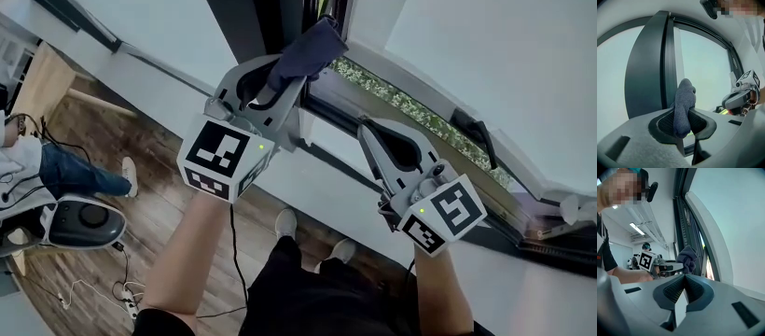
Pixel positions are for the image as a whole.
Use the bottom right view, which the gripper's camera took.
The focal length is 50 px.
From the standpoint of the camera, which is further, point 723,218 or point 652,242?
point 652,242

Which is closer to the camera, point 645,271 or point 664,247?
point 645,271

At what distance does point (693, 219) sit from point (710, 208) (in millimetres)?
121

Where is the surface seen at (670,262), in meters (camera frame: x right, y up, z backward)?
(-0.053, -0.050, -0.243)

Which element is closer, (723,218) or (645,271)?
(723,218)

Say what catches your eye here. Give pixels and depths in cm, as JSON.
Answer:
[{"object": "cloth", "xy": [687, 257], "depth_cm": 19.6}]

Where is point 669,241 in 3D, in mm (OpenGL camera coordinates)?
(-365, 328, -1604)

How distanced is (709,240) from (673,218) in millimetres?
637

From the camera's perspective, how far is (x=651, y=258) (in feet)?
0.564

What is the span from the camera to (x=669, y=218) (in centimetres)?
62.8

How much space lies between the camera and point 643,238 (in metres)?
2.435

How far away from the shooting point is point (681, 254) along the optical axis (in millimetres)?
204

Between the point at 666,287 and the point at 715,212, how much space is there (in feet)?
0.997

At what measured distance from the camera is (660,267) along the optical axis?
183 mm

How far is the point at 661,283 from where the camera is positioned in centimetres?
6.9

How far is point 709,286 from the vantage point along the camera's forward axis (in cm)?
5.5

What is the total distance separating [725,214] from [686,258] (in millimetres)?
243

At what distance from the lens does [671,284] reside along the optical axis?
0.070m
